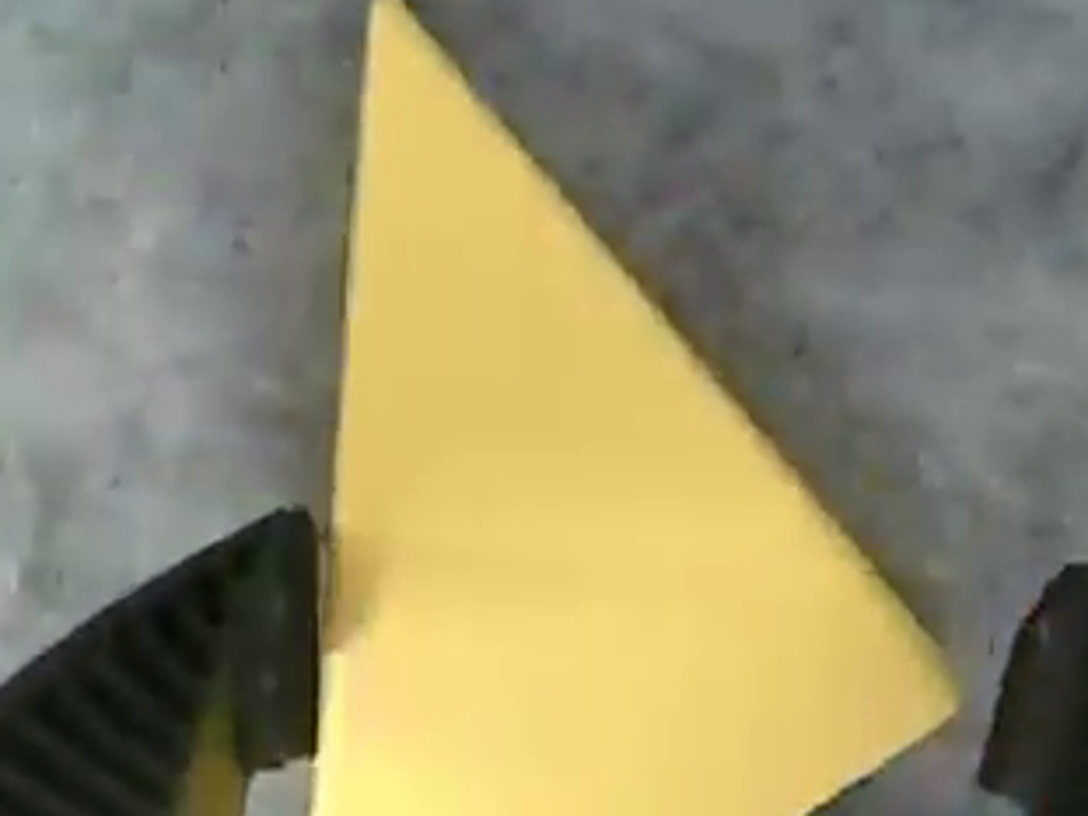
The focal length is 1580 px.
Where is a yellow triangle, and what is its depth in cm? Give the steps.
Location: (610, 649)
Edge pixels: (339, 566), (901, 606)
Apparent size = √((901 - 339)² + (606 - 566)²) = 563 px
True size ≈ 4.2 cm
Distance = focal length × true size / apparent size = 1580 × 4.2 / 563 = 11.8 cm
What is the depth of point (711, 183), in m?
0.119
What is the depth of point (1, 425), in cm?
12.7
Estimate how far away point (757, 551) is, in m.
0.114
